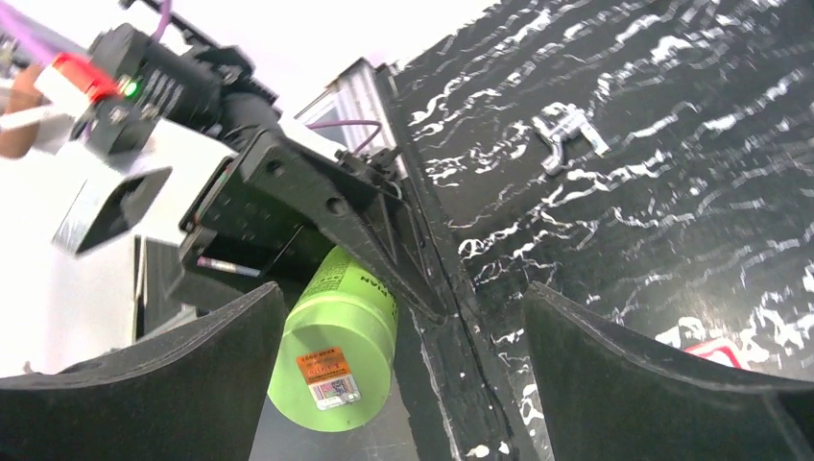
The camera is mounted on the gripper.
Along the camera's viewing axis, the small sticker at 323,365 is 6.3 inches out.
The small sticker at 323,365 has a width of 0.7 inches.
